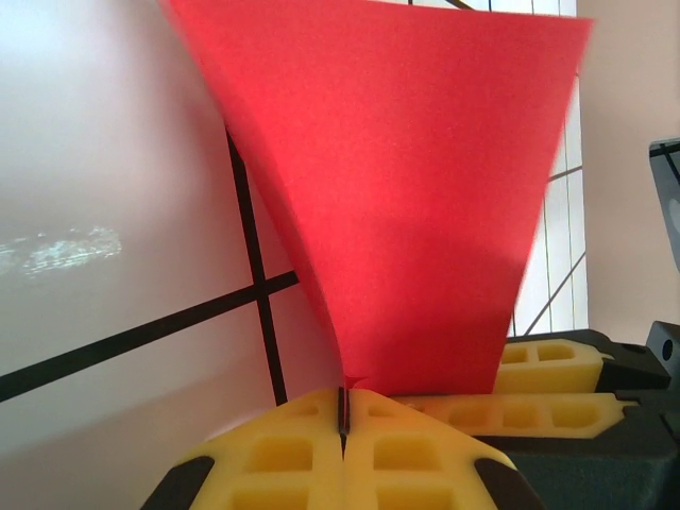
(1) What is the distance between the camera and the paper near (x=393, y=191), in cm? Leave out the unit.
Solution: 9.3
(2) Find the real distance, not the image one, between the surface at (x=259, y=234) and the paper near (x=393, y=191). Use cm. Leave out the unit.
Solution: 3.7
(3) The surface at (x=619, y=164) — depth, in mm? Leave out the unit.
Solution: 512
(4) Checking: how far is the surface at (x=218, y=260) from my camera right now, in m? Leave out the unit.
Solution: 0.098
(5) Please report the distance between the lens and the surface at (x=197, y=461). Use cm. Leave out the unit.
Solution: 6.4
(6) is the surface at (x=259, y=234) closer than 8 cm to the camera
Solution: No.
